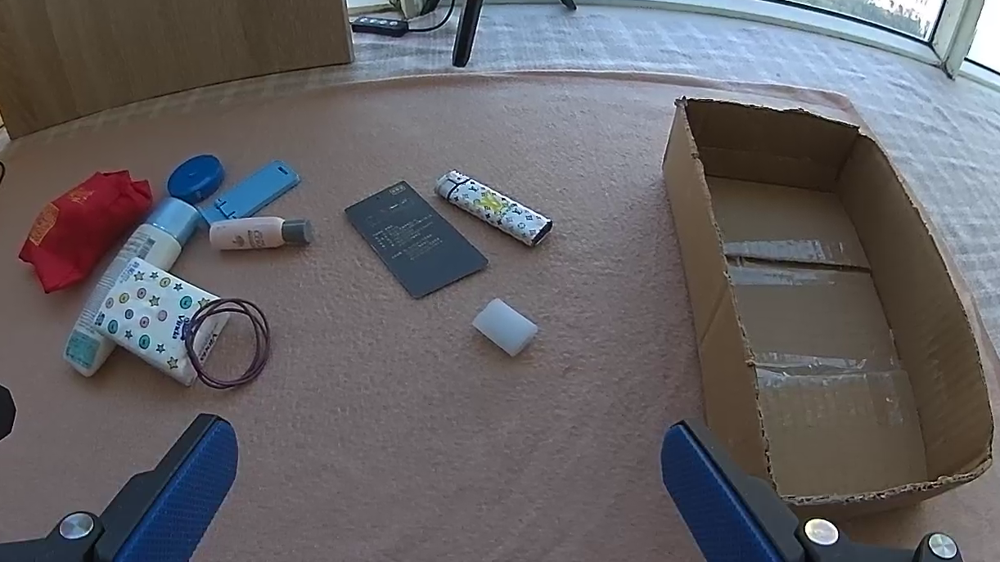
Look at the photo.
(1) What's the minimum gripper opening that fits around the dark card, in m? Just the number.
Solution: 0.049
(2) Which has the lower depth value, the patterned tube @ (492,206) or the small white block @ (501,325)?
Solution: small white block
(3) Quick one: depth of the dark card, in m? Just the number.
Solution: 0.324
